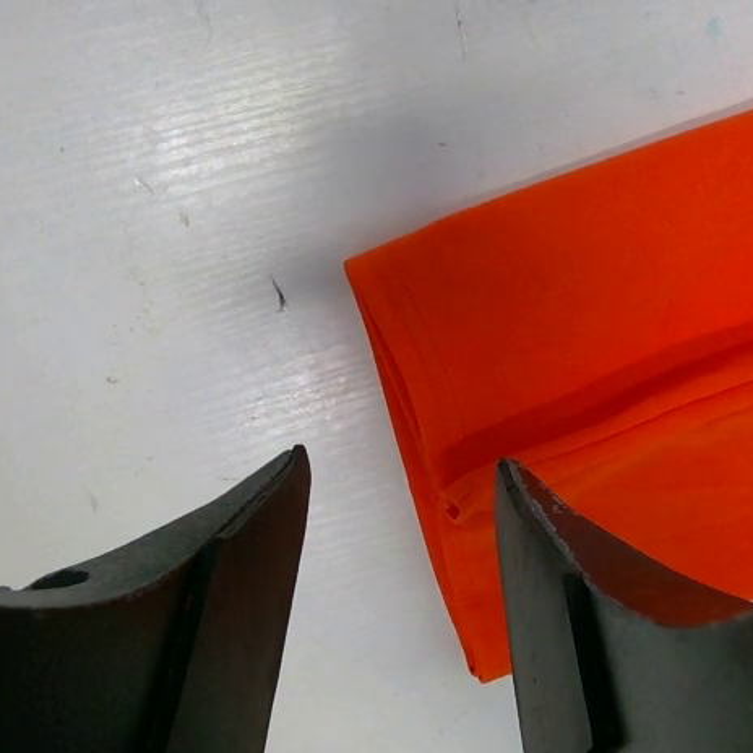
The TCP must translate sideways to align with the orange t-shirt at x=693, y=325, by 10.8 cm right.
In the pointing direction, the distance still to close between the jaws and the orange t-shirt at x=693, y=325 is 9.6 cm.
